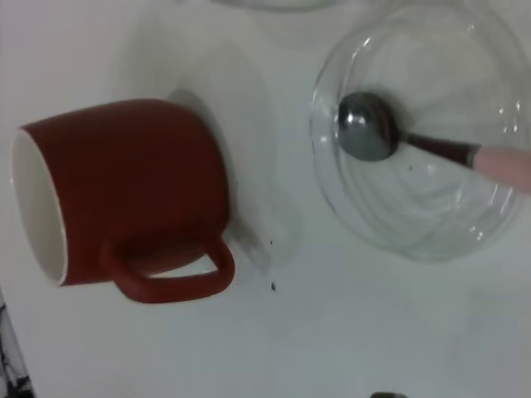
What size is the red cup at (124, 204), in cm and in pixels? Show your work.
Actual size: about 11.2 cm
Endpoints: (21, 217), (226, 192)
Size in pixels = sqrt((226 - 21)^2 + (217 - 192)^2) = 207 px
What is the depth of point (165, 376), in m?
0.497
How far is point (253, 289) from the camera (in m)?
0.358
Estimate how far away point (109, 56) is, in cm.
42.9
